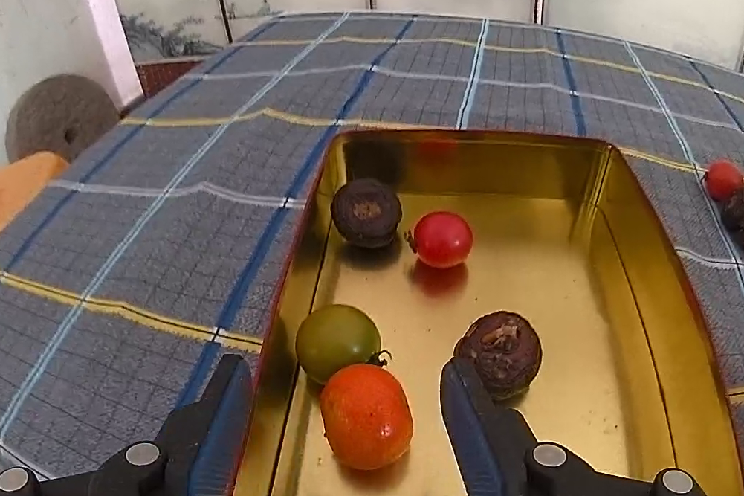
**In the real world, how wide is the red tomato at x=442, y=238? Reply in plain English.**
Edge to edge, the red tomato at x=442, y=238 spans 31 millimeters.

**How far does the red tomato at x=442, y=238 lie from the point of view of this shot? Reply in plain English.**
The camera depth at the red tomato at x=442, y=238 is 230 millimeters.

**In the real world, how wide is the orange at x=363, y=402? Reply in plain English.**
The real-world width of the orange at x=363, y=402 is close to 31 millimeters.

